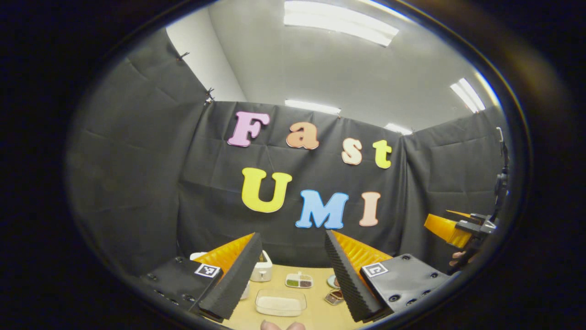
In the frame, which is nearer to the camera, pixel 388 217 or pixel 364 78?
pixel 388 217

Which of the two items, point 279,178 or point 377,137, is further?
point 377,137

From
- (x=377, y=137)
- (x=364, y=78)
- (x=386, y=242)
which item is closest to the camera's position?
(x=386, y=242)

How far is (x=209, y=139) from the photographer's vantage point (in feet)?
3.679

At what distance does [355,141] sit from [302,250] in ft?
3.720

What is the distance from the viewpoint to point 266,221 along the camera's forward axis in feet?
3.293

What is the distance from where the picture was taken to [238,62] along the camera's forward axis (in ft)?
6.162

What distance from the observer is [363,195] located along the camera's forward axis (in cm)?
108.4

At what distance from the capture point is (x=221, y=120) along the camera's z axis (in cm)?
118.2

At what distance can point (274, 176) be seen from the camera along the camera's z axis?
108.5cm

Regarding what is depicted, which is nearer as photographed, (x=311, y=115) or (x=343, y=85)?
(x=311, y=115)

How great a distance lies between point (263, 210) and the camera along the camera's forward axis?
3.330 feet

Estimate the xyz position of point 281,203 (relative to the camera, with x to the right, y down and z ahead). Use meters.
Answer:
(-0.087, 0.306, 1.047)

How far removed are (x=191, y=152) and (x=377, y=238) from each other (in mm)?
1845

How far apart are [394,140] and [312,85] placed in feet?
6.239

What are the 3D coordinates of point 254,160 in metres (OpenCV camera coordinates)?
(-0.304, -0.058, 1.115)

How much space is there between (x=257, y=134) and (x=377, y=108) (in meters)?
2.449

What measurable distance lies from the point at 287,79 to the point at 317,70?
25.45 inches

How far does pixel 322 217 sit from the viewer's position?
1.041 meters

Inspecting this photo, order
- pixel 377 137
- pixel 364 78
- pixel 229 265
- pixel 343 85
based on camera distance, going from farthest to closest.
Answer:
pixel 343 85
pixel 364 78
pixel 377 137
pixel 229 265

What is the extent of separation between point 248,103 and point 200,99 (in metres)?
0.502

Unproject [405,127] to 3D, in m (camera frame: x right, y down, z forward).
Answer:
(2.439, -0.978, 2.398)

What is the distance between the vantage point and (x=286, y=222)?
3.337 feet
